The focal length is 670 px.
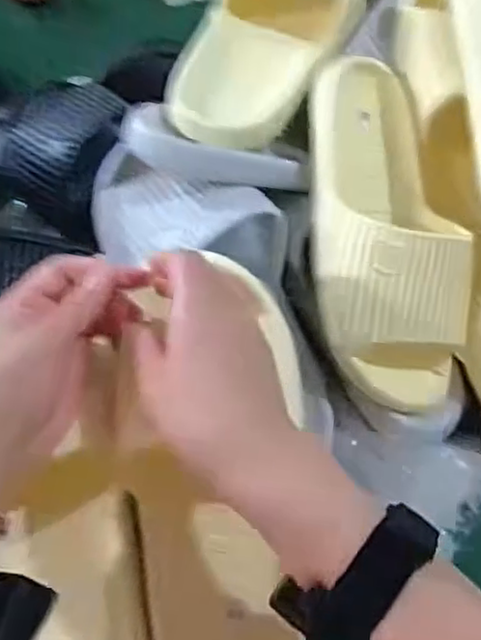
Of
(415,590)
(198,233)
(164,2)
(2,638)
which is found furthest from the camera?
(164,2)

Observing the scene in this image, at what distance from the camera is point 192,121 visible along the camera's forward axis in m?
0.455

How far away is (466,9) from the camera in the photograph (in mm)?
433

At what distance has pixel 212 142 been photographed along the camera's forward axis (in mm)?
458

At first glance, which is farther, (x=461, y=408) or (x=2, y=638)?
(x=461, y=408)

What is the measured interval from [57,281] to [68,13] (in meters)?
0.591

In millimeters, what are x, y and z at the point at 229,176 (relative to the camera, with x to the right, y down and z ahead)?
(-7, -100, 462)

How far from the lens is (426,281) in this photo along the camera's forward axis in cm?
43.9

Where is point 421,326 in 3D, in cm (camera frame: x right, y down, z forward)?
(12.4, 0.4, 44.9)

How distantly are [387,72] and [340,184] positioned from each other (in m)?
0.104

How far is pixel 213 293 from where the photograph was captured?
0.348m

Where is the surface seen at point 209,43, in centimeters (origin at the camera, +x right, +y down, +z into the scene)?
(-2.3, -20.3, 48.5)

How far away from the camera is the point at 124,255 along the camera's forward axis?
0.474 metres

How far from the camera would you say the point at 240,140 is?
45.9 cm

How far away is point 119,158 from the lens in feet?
1.638

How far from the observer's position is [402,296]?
0.437 m

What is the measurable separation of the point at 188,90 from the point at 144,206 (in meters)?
0.087

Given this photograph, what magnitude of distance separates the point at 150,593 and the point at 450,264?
10.88 inches

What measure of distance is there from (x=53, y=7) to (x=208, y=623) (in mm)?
745

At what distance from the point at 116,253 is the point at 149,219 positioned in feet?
0.110

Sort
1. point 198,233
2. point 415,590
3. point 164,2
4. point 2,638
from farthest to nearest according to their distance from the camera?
point 164,2 > point 198,233 > point 2,638 > point 415,590
